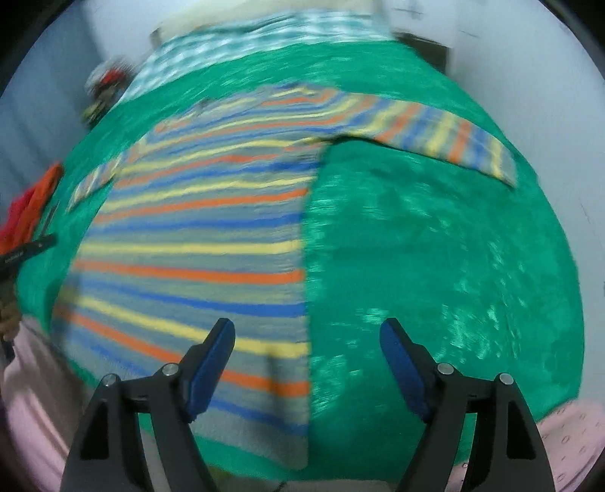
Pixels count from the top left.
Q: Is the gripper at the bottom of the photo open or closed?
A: The gripper is open, with a wide gap between its two fingers.
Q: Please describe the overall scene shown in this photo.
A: A long-sleeved garment is laid out on a large, shiny green covering, with one sleeve extended to the right. Two dark gripper fingers with blue inner faces reach in from the bottom edge. A checked cloth lies at the far end, a pale wall stands on the right, and part of another dark device is visible at the left edge.
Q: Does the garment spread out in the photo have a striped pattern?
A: Yes, it does.
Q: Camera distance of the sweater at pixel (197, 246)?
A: around 21.1 cm
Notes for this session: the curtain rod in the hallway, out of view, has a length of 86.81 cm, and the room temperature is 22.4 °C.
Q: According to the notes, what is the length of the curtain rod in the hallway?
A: The curtain rod in the hallway is 86.81 cm long.
